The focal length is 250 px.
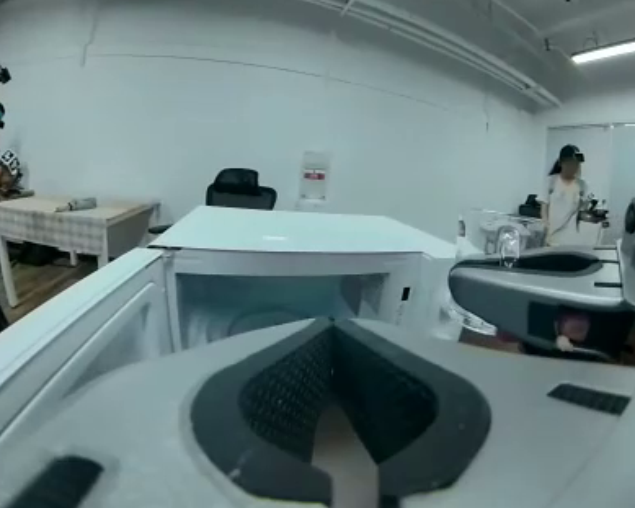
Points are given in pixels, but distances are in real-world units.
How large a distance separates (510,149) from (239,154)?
13.078ft

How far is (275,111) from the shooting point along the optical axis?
2117 millimetres

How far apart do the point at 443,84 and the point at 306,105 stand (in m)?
1.886

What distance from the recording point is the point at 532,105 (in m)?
2.947

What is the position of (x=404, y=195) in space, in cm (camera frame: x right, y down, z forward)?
(101.9, -66.5, 272.2)

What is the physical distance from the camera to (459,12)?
1.823 meters

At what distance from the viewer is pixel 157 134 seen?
1.929 meters

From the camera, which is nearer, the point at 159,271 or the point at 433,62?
the point at 159,271

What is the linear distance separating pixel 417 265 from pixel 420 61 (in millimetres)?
3220

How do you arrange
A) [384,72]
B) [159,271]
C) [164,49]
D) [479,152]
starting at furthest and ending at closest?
[479,152]
[384,72]
[164,49]
[159,271]

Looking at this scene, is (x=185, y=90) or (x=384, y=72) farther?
(x=384, y=72)

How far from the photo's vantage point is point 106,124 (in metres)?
1.762

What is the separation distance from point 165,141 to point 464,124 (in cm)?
359.4

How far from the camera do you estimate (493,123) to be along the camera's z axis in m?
2.802

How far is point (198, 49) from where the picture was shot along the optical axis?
173.8 centimetres

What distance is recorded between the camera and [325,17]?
187.0 cm

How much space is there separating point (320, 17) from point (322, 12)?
7.2 cm

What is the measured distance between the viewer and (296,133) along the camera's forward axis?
2.227 m

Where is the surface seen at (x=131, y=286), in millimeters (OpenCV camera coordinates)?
(-163, 36, 194)

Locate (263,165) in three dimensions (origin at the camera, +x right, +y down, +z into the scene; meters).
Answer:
(-0.534, -0.842, 2.257)

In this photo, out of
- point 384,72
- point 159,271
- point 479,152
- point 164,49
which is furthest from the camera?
point 479,152

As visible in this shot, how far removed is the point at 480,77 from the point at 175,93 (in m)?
3.981

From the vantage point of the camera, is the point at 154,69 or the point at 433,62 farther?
the point at 433,62
